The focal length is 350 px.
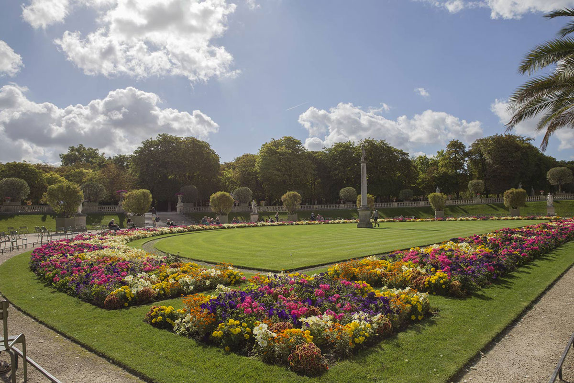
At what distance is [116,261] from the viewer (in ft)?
38.6

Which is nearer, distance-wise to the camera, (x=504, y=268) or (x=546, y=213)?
(x=504, y=268)

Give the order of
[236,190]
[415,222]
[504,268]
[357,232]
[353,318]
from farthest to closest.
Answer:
1. [236,190]
2. [415,222]
3. [357,232]
4. [504,268]
5. [353,318]

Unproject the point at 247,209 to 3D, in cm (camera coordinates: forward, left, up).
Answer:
(5653, 648, -291)

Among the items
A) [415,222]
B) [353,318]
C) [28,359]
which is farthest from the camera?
[415,222]

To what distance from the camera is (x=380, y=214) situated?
52.3 meters

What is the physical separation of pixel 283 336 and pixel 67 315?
5252 mm

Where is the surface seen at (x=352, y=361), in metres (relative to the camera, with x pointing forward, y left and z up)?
(5.14, -0.97, -2.51)

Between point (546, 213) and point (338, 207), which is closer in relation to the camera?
point (546, 213)

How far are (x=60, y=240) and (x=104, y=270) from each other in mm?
13065

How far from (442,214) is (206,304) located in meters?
45.1

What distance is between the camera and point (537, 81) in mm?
12984

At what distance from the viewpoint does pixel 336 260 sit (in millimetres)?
13219

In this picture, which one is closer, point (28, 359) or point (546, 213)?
point (28, 359)

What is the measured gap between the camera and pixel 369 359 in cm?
521

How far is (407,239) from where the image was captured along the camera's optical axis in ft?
64.2

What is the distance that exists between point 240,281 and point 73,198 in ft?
99.2

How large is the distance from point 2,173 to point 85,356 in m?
58.6

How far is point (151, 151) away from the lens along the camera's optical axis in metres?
55.9

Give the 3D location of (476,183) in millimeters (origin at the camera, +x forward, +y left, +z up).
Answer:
(55969, -30480, 1268)

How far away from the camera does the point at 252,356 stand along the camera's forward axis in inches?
211

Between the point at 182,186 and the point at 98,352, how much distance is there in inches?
2092

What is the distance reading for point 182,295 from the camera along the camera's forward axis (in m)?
9.12
